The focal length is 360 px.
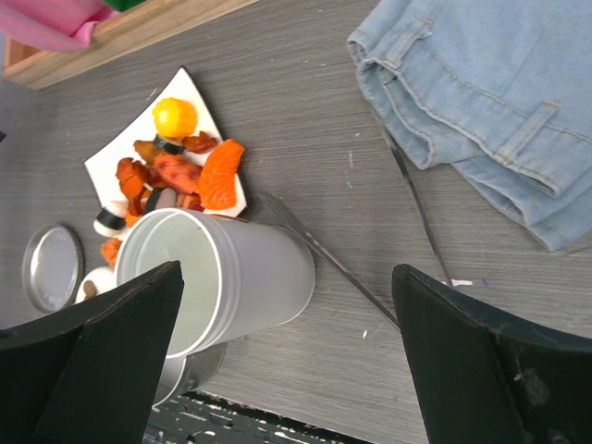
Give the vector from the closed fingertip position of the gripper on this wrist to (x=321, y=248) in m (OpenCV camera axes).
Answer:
(0.032, 0.004, 0.213)

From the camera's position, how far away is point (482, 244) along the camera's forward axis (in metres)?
0.30

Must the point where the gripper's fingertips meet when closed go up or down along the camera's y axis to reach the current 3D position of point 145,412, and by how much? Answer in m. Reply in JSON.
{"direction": "down", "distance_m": 0.041}

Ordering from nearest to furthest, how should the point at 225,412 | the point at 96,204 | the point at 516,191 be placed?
the point at 516,191 < the point at 225,412 < the point at 96,204

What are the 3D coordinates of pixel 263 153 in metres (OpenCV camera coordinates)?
(-0.031, -0.082, 0.410)

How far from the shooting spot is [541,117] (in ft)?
0.89

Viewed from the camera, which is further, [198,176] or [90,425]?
[198,176]

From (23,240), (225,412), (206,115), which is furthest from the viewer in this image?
(23,240)

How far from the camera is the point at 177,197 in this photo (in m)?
0.42

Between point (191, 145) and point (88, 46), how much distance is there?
0.762ft

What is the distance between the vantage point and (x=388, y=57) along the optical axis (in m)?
0.29

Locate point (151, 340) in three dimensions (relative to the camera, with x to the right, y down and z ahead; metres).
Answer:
(-0.046, 0.037, 0.118)

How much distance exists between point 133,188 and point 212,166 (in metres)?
0.10

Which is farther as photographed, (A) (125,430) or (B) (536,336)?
(A) (125,430)

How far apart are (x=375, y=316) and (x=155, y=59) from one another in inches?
17.59

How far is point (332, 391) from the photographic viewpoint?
34.9cm

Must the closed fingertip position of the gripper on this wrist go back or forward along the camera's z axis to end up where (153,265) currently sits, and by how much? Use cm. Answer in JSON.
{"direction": "forward", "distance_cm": 15.4}

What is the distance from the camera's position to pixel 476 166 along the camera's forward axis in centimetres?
29.3

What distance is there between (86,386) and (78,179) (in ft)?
1.85

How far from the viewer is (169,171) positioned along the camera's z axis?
0.42 meters

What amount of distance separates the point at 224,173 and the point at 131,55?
0.28 meters

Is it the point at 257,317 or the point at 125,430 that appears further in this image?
the point at 257,317

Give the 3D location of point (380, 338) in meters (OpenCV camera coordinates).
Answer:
(0.083, 0.103, 0.334)

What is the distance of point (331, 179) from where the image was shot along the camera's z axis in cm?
37.0

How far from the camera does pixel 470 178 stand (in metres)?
0.30

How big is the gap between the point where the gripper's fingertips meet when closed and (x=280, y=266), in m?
0.16

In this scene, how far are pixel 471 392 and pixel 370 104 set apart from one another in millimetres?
284
